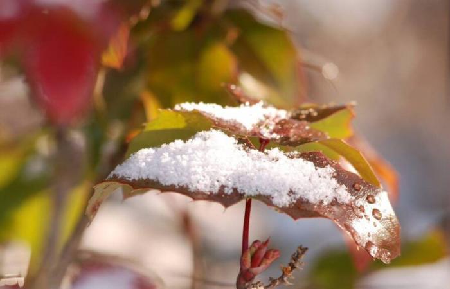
> What would the red stem @ (249,208) measure tip to tip? Tell me briefly.
Measured along its longest side, the red stem @ (249,208) is about 0.023 m.
> Now find how far the red stem @ (249,208) is from the holly-like leaf @ (264,184). Tell me briefly.
Going straight from the holly-like leaf @ (264,184) to the red stem @ (249,208) covers 0.009 m.
> Depth reading at the red stem @ (249,208)? Tell me briefly.
The distance from the camera to the red stem @ (249,208) is 0.183 m.
